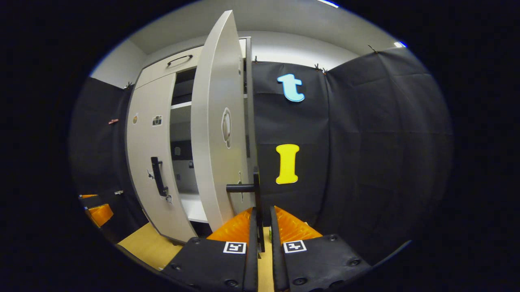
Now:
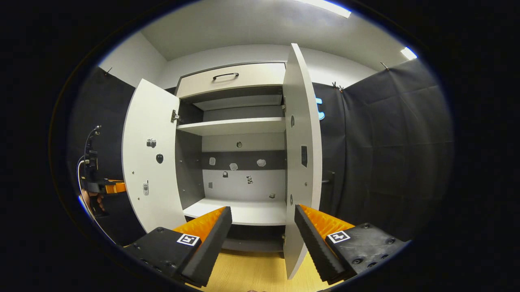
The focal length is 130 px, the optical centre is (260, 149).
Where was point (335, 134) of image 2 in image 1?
[317, 117]
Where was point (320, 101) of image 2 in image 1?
[299, 82]
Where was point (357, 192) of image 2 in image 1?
[343, 182]
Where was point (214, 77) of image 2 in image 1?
[169, 62]
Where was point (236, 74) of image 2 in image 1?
[190, 55]
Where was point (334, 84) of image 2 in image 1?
[316, 66]
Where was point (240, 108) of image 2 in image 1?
hidden
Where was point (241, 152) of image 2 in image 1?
hidden
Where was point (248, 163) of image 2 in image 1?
hidden
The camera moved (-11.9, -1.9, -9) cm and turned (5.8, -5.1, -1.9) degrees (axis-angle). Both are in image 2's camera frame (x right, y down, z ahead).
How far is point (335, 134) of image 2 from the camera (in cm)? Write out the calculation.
In image 1: (317, 117)
Lens distortion: too large to triangulate
Depth by eye ≈ 97.4 cm
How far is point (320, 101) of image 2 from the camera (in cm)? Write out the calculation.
In image 1: (299, 82)
Lens distortion: too large to triangulate
Depth by eye ≈ 99.0 cm
